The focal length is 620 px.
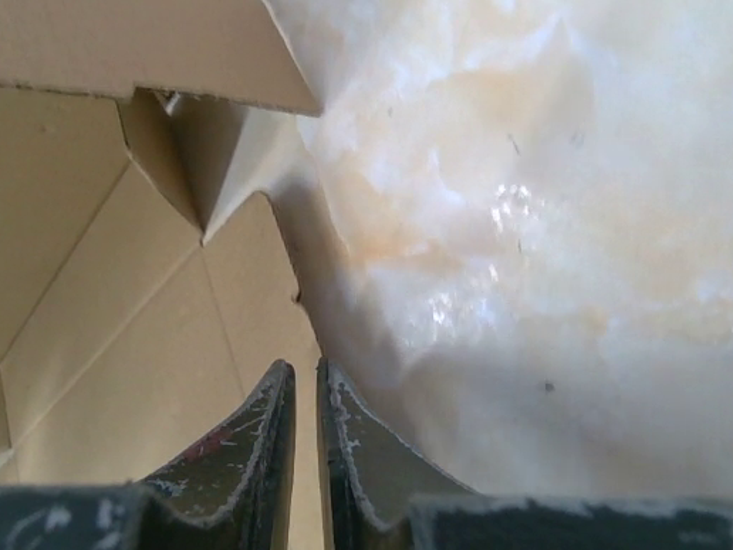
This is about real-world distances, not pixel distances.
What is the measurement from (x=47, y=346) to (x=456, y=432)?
0.867ft

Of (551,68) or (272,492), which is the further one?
(551,68)

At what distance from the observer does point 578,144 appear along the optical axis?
12.8 cm

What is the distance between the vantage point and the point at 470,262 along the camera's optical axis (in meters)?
0.145

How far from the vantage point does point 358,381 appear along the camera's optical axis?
16.9 centimetres

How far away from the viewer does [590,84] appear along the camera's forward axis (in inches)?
4.97

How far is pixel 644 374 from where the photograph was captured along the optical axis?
0.389 ft

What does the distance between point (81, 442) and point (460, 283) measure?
0.771 ft

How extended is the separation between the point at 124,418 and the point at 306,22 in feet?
0.596

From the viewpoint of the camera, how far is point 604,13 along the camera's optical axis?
0.124 m

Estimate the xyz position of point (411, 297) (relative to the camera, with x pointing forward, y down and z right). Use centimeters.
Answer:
(15.7, 0.6, 1.1)

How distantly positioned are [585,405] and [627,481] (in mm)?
16

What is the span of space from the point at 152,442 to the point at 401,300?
0.142m

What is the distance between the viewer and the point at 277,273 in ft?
0.603

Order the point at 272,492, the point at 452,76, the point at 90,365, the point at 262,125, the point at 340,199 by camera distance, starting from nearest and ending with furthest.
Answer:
the point at 272,492, the point at 452,76, the point at 340,199, the point at 262,125, the point at 90,365

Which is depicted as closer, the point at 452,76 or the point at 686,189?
the point at 686,189

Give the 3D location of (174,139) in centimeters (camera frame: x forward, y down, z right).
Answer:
(23.2, -5.2, -7.4)

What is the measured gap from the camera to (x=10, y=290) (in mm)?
299

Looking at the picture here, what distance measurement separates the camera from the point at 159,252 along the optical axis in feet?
0.785

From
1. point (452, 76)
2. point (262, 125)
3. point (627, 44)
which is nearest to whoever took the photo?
point (627, 44)

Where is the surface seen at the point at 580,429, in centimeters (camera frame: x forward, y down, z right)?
(12.7, 3.1, 4.3)

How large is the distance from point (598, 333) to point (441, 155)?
2.19 inches

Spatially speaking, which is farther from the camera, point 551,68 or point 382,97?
point 382,97
